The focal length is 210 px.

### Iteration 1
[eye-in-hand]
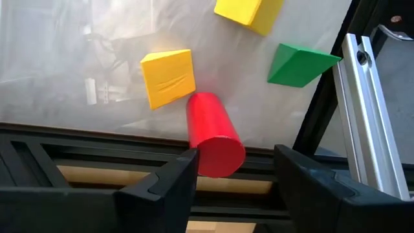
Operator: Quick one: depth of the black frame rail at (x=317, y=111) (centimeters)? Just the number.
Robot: 16.4
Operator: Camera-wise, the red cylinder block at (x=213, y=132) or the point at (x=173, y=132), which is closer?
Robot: red cylinder block at (x=213, y=132)
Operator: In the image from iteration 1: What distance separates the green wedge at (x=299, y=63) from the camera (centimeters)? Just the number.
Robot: 12.8
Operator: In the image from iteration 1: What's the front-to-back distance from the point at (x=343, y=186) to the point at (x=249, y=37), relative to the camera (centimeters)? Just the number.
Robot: 7.7

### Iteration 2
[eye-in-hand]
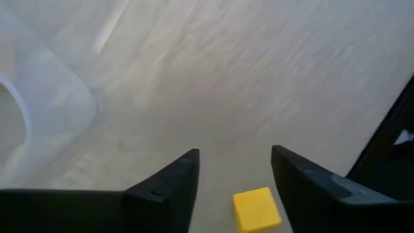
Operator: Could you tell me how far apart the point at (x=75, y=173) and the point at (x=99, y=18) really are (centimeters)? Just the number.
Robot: 11.2
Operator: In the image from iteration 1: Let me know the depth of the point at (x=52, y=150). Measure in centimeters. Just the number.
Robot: 14.4
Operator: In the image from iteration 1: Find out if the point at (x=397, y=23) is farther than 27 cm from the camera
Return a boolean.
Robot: False

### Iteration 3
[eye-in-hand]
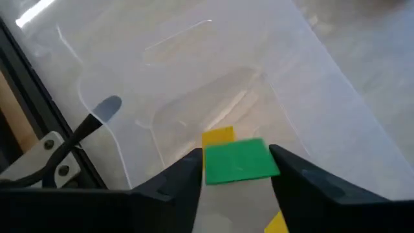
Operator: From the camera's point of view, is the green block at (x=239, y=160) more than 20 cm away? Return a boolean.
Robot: False
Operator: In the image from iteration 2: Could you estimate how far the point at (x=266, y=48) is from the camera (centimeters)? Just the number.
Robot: 16.1
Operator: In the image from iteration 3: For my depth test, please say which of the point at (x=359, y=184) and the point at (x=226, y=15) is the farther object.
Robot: point at (x=226, y=15)
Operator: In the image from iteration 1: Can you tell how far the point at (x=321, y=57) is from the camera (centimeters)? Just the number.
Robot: 11.9
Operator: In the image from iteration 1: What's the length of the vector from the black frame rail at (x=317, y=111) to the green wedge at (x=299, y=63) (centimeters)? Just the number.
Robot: 5.5
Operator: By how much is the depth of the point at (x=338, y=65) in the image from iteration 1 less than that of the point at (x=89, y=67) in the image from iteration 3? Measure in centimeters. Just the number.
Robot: 9.1
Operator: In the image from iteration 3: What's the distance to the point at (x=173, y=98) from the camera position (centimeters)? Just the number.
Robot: 20.9
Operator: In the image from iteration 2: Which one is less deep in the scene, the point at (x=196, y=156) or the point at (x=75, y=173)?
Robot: point at (x=196, y=156)
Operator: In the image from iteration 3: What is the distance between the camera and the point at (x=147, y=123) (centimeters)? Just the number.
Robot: 20.8
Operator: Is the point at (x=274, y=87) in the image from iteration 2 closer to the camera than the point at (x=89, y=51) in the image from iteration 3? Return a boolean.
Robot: True
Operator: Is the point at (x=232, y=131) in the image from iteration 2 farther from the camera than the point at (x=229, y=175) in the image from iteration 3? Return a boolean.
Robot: True
